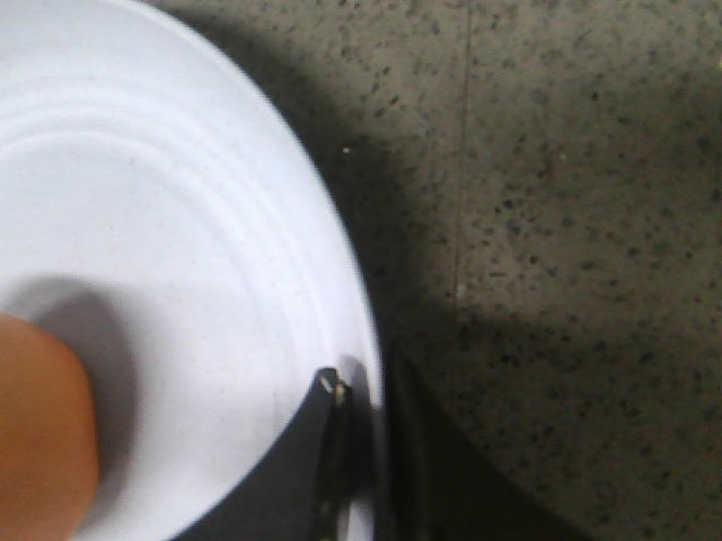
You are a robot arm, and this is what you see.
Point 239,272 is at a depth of 14.3 centimeters.
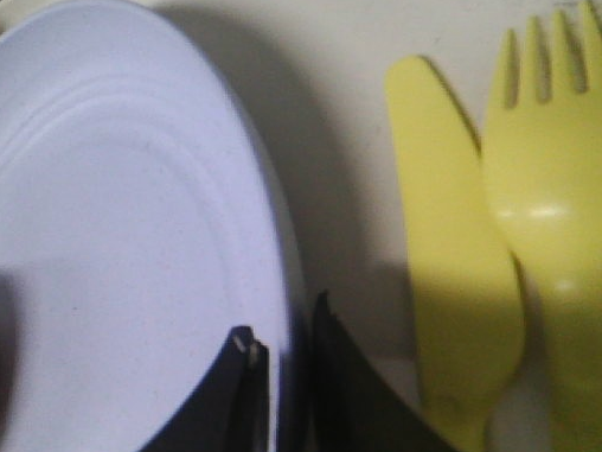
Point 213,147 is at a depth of 15.3 centimeters.
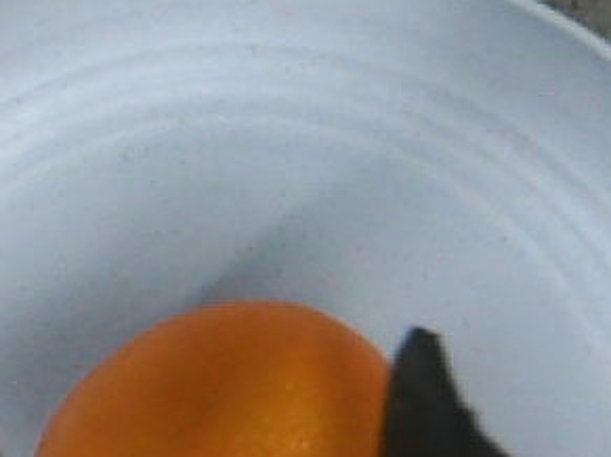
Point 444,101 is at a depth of 22.2 centimeters.
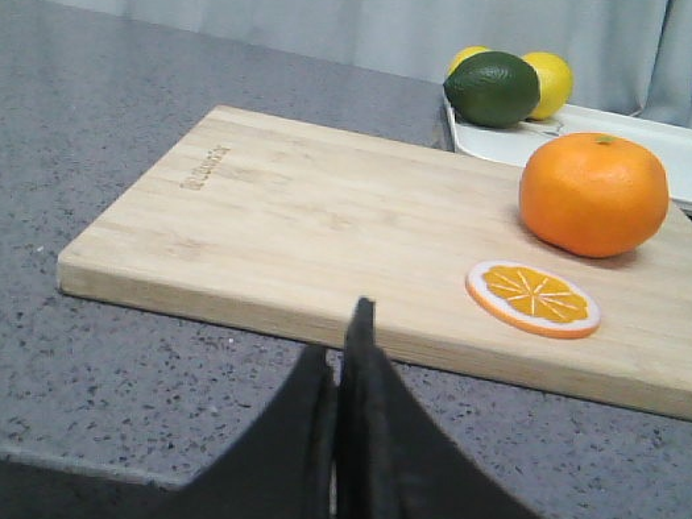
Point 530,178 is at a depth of 34.2 centimeters.
